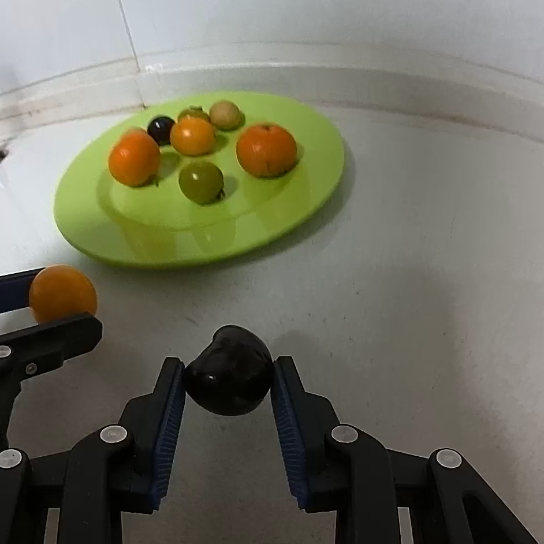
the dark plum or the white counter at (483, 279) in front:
the dark plum
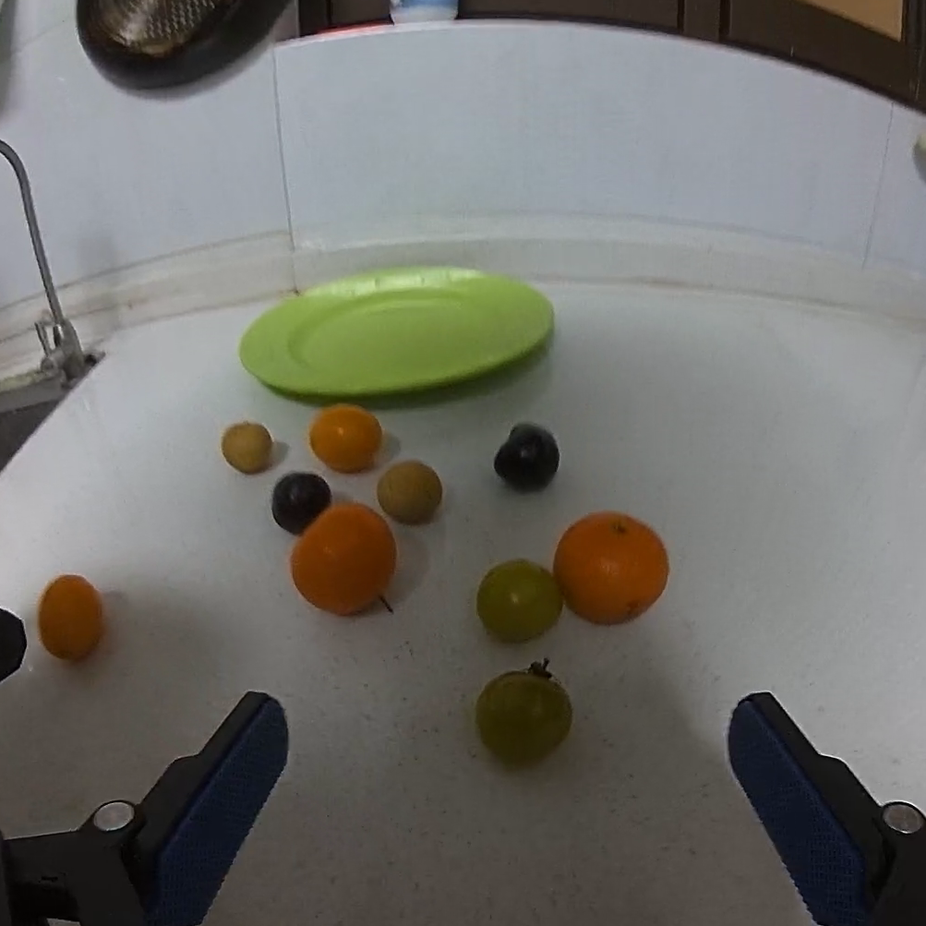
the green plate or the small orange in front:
the small orange
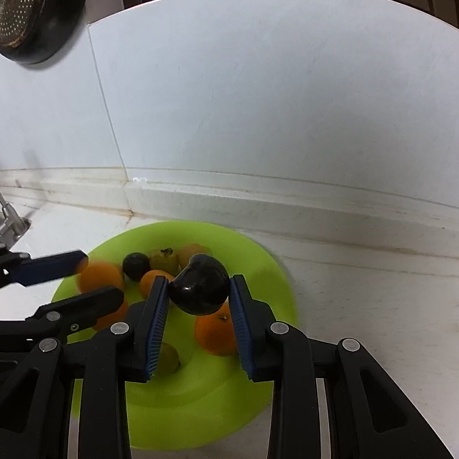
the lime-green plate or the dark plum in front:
the dark plum
